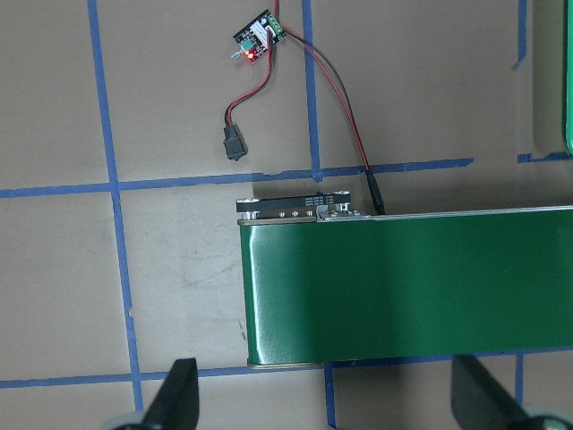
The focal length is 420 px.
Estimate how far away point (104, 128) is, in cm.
48.1
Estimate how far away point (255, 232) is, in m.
0.423
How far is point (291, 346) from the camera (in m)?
0.435
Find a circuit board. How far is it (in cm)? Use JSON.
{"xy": [260, 38], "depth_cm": 46.5}
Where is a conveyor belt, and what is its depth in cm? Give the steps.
Location: (404, 287)
Edges: (405, 217), (411, 355)
Size in the image = √((411 − 405)² + (355 − 217)²) = 138 px
Physical size ≈ 14.7 cm
Distance from the camera = focal length × physical size / size in the image = 420 × 14.7 / 138 = 44.7 cm
